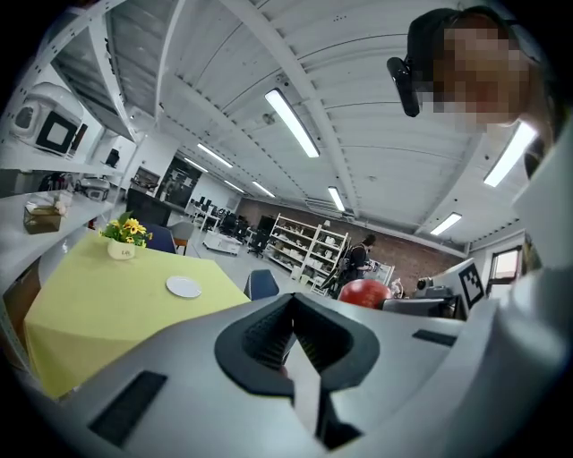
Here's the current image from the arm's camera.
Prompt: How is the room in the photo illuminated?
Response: The room is brightly lit by long light fixtures on the ceiling.

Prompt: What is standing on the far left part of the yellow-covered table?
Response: A pot of yellow flowers

Prompt: How far is the point at (x=346, y=190) from where the picture was taken in m?
Response: Estimated at 3.07 metres.

Prompt: what is distance of the point at (x=363, y=292) to the camera
(Unit: m)
Response: It's 0.14 metres away.

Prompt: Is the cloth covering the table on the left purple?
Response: No, the cloth covering that table is yellow.

